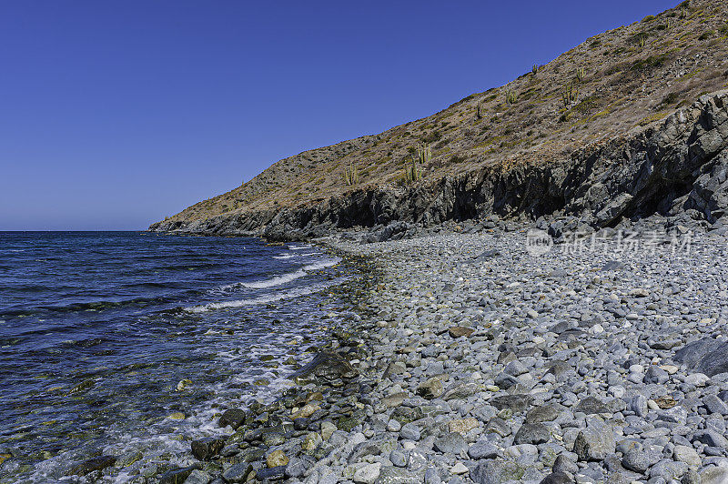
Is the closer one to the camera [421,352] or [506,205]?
[421,352]

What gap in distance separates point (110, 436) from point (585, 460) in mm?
7191

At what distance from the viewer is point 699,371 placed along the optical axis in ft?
18.1

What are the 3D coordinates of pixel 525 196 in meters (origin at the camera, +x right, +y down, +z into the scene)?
(14.52, -4.05, 34.28)

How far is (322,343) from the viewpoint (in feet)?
35.9

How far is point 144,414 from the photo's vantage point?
7199 mm

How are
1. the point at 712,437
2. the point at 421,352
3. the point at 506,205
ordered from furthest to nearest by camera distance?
the point at 506,205 → the point at 421,352 → the point at 712,437

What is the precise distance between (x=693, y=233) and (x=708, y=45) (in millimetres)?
46011

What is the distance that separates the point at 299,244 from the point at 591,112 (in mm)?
40420

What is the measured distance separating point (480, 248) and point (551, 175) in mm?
12982

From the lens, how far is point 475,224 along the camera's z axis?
119 feet

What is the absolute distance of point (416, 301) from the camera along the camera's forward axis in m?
13.8

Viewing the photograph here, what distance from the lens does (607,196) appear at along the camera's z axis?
24.9 meters

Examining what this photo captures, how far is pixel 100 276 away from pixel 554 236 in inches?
1153

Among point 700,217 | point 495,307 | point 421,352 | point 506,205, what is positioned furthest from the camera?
point 506,205

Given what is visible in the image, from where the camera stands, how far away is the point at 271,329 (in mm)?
12609

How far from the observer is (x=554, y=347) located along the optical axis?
24.8ft

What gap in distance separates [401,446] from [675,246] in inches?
615

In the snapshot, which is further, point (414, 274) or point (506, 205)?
point (506, 205)

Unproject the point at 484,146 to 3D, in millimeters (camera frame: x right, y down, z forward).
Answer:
(16990, -13400, 53750)

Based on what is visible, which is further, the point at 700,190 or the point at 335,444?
the point at 700,190

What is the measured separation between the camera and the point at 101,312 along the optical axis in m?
15.6

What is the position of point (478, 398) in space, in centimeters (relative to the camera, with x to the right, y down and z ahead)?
(191, 260, 636)
